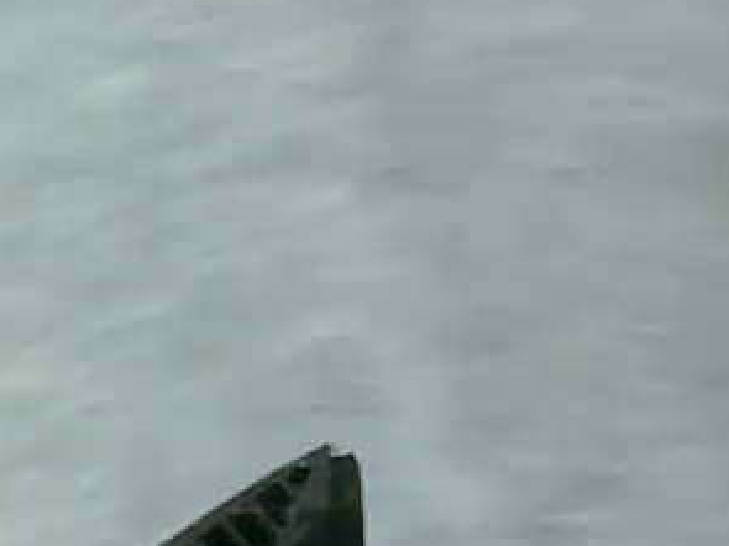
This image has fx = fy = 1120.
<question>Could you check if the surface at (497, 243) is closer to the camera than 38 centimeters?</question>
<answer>Yes</answer>
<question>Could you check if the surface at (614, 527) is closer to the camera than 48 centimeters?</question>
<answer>Yes</answer>
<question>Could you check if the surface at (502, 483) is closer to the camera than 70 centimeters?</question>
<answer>Yes</answer>
